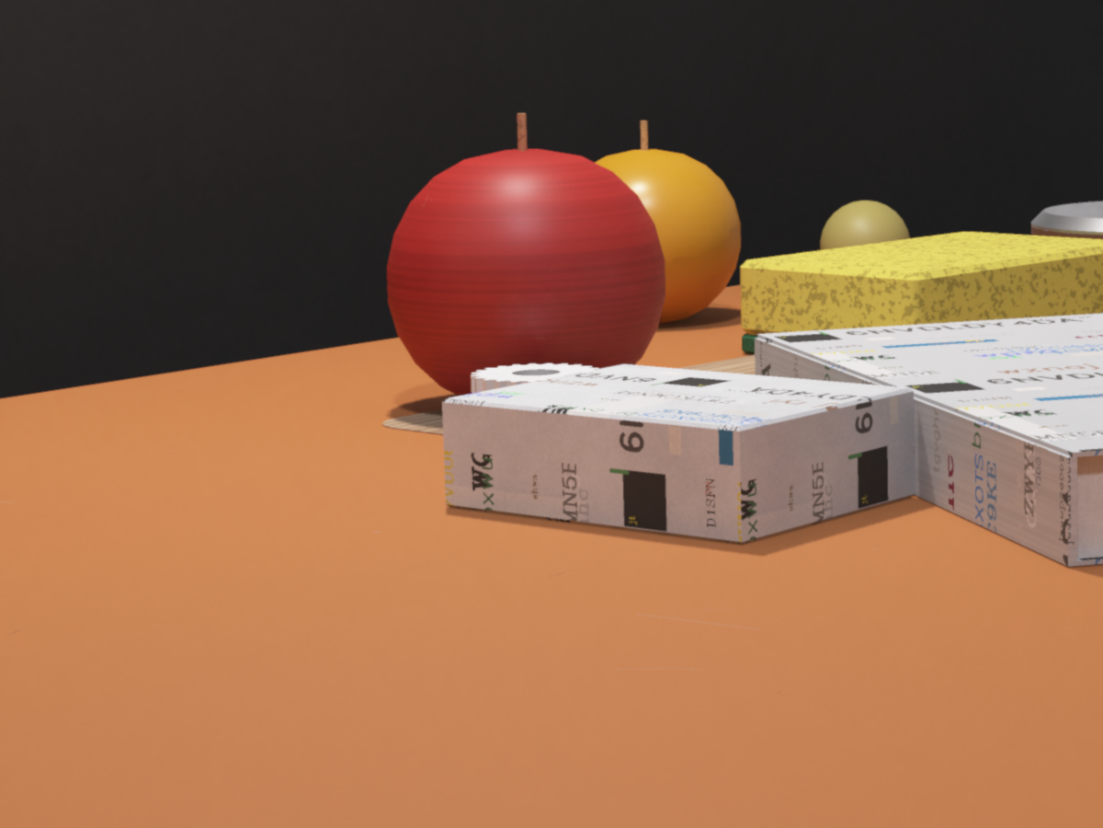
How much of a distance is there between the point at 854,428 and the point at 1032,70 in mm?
940

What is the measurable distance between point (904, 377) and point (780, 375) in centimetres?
7.3

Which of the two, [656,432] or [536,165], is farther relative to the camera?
[536,165]

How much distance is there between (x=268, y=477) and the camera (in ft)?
2.443

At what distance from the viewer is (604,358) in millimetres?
819

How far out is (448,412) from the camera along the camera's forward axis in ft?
2.271

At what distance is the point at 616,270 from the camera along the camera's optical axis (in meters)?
0.811

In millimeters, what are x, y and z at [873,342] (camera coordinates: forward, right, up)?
(783, 84, 19)

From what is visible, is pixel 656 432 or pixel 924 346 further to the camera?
pixel 924 346

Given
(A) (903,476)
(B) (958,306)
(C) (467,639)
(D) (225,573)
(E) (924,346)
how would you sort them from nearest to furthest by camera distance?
(C) (467,639), (D) (225,573), (A) (903,476), (E) (924,346), (B) (958,306)

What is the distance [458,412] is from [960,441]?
116mm

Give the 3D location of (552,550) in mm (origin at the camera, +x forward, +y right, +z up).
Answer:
(643, 0, -29)

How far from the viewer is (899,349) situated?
0.769 m

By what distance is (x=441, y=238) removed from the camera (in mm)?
811

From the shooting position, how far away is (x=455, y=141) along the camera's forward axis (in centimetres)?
126.9

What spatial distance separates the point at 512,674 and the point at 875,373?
0.218 metres

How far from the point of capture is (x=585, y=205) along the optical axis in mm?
812
